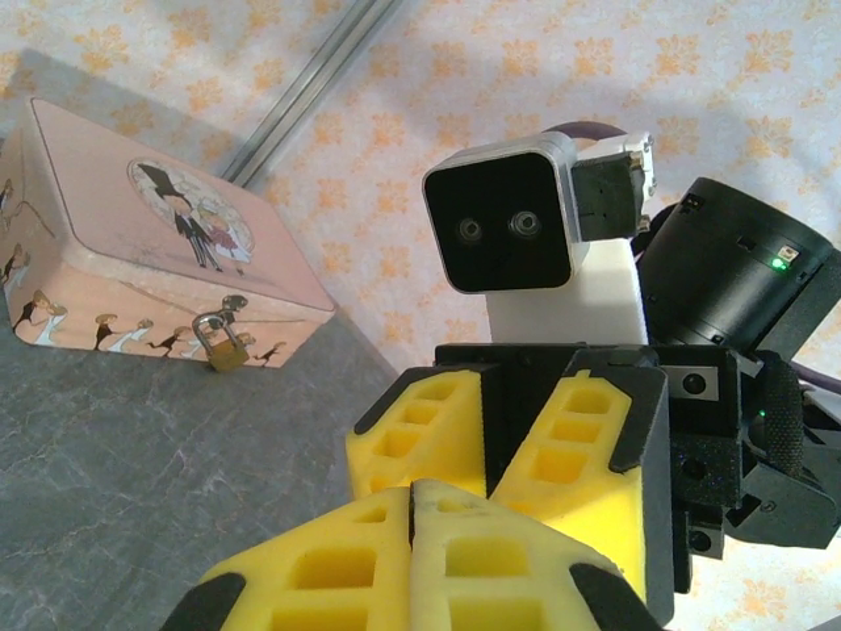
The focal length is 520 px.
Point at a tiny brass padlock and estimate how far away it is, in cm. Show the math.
Location: (226, 355)
Edges: (204, 348), (233, 333)
Apparent span = √((233 - 204)² + (348 - 333)²) = 33 px
Physical span ≈ 2.7 cm
Depth = focal length × physical span / apparent span = 520 × 2.7 / 33 = 42.5 cm
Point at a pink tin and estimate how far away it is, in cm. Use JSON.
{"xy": [124, 242], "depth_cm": 33.8}
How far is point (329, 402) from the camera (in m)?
0.546
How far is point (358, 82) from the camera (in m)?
0.740
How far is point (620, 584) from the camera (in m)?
0.060
